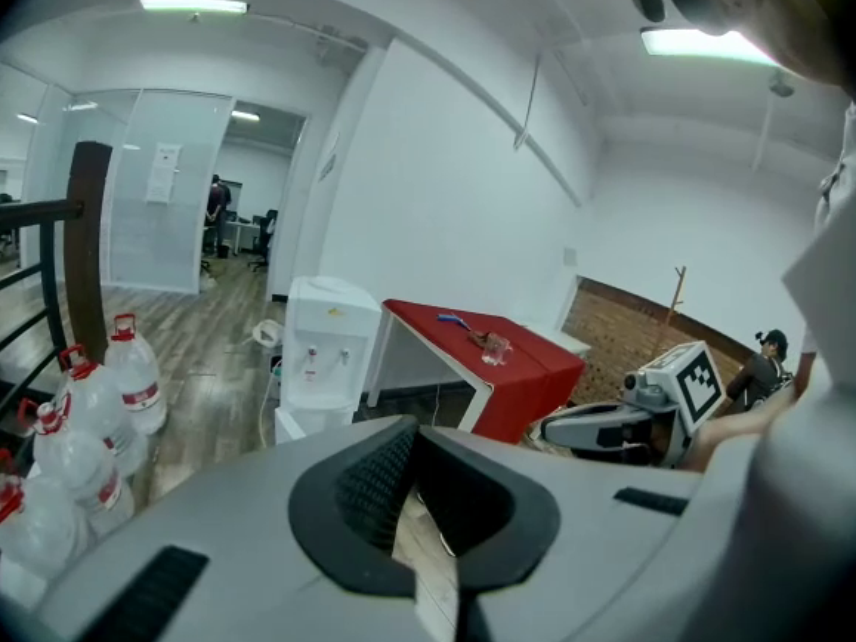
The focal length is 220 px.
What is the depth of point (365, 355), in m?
0.77
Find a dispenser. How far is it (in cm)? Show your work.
Position in the image: (324, 352)
Edges: (282, 356), (368, 367)
Size in the image = sqrt((368 - 282)^2 + (367 - 356)^2) = 87 px
True size: about 29.5 cm
Distance = focal length * true size / size in the image = 220 * 29.5 / 87 = 74.6 cm
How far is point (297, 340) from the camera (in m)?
0.65
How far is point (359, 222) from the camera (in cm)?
100.5
